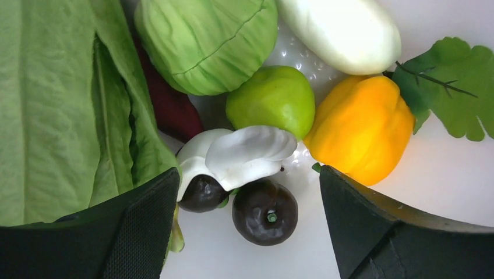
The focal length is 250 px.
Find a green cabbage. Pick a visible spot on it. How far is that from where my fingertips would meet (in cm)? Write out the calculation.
Where the fingertips would meet: at (251, 172), depth ≈ 14.9 cm
Green cabbage: at (208, 38), depth ≈ 14.3 cm
Ahead = object depth − fingertip depth = 14.3 − 14.9 = -0.6 cm
Right of the fingertips ≈ -2.5 cm
Down from the fingertips ≈ -7.7 cm
Straight-line distance = √(ahead² + right² + down²) = √((-0.6)² + (-2.5)² + (-7.7)²) = 8.1 cm
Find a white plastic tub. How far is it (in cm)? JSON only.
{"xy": [440, 180], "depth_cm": 16.3}
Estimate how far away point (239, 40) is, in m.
0.15
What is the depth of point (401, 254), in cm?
6.9
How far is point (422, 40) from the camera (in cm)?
17.4
